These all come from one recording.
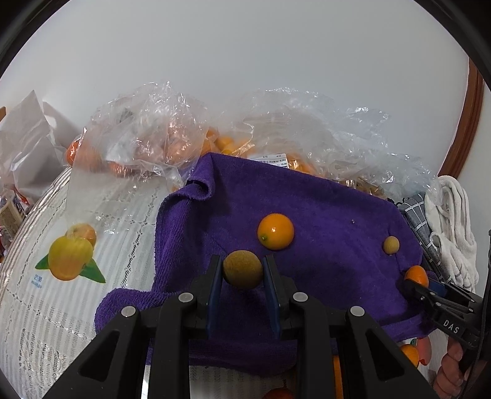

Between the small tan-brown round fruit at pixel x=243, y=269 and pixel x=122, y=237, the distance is 12.1 centimetres.
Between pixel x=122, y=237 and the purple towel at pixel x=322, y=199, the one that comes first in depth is pixel x=122, y=237.
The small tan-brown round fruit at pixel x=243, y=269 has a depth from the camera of 10.6 centimetres.
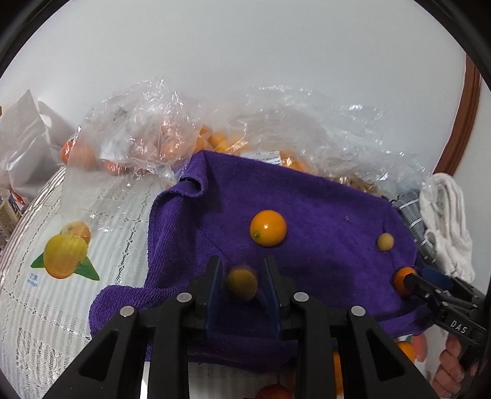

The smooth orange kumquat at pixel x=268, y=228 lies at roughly 16.5 centimetres from the camera.
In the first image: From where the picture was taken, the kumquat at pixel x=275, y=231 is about 16.3 centimetres away.
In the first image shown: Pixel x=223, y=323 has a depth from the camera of 10.8 centimetres.
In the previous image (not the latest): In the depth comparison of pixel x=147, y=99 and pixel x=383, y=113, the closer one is pixel x=147, y=99.
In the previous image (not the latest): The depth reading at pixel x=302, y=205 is 24.2 centimetres.
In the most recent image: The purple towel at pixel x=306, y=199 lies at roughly 25.2 centimetres from the camera.
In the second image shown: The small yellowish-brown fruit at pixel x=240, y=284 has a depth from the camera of 11.6 centimetres.
